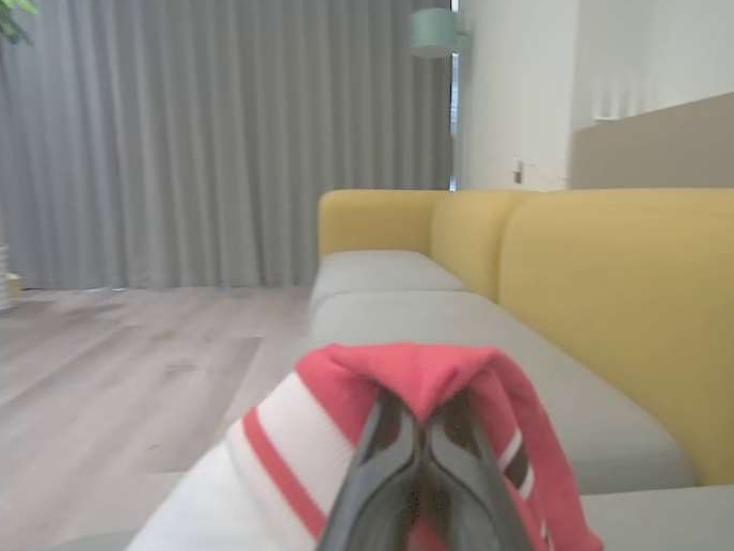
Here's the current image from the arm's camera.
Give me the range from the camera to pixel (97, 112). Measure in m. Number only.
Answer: 3.76
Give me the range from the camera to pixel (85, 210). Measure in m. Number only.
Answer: 3.83
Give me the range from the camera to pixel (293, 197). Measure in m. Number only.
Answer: 3.89
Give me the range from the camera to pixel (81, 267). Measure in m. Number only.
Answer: 3.87
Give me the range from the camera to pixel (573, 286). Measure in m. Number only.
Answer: 1.15
